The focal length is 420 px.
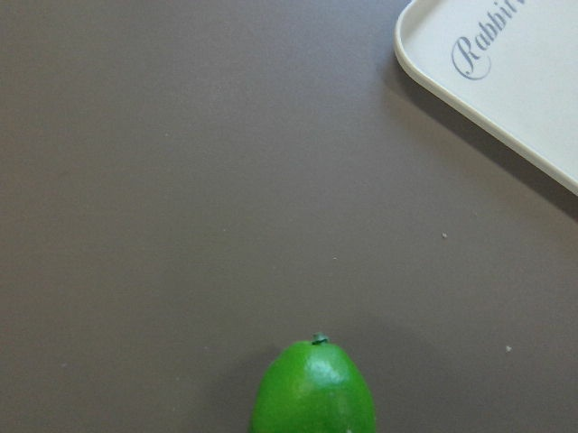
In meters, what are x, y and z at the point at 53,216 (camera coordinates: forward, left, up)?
(0.210, 0.118, 0.001)

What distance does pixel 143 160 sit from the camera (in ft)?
0.732

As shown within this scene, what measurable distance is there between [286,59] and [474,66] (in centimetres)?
11.6

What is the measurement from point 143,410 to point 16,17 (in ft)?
0.764

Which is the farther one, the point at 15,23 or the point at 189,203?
the point at 15,23

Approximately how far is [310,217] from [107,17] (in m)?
0.172

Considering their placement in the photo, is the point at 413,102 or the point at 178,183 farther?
the point at 413,102

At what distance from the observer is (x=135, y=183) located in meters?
0.219

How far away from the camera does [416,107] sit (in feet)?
0.811

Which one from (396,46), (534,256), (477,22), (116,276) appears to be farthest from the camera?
(477,22)

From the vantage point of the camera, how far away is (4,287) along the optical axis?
0.648ft

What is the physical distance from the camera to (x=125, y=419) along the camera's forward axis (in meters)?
0.184

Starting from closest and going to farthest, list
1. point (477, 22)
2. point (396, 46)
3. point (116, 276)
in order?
point (116, 276) → point (396, 46) → point (477, 22)

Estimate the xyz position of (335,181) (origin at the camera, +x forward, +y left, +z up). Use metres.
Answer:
(0.228, -0.025, 0.020)

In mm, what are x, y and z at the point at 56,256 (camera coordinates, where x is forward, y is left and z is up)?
(204, 113, -18)

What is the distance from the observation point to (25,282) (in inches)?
7.84

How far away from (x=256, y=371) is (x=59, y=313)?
96 millimetres

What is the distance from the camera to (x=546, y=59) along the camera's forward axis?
0.869ft

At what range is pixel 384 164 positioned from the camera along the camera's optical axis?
0.234m

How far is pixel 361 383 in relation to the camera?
0.163 m

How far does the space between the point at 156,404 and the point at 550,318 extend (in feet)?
0.647

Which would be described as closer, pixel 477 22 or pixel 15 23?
pixel 15 23

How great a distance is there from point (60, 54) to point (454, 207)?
9.37 inches
